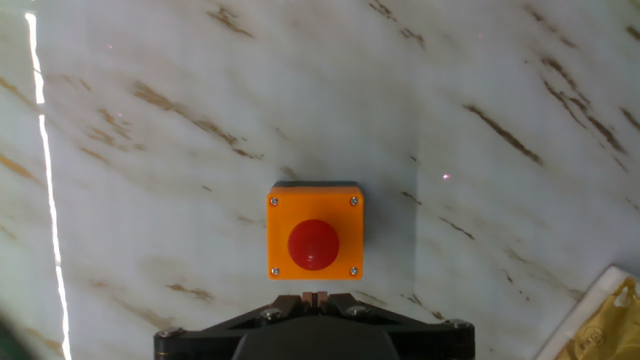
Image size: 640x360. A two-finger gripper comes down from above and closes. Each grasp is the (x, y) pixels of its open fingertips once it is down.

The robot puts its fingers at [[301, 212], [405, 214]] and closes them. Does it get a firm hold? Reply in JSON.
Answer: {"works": false, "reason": "finger_hits_object"}

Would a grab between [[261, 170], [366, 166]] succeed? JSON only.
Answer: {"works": false, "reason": "slips"}

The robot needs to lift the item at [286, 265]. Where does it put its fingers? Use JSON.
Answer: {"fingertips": [[264, 227], [367, 227]]}

